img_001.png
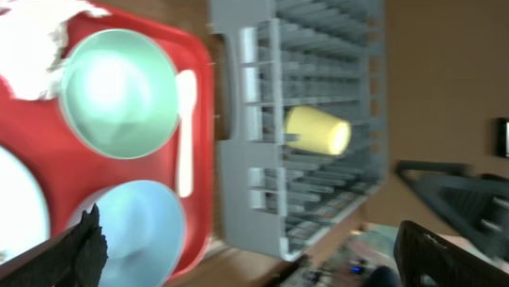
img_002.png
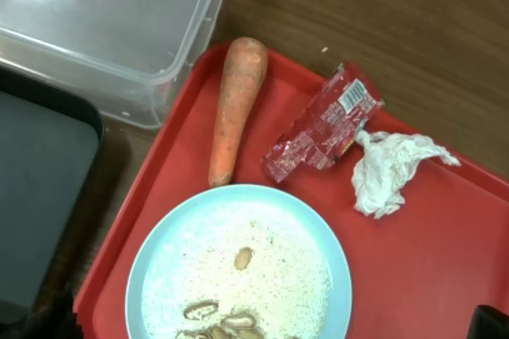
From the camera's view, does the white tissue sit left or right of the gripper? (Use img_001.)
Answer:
left
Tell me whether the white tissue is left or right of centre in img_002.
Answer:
right
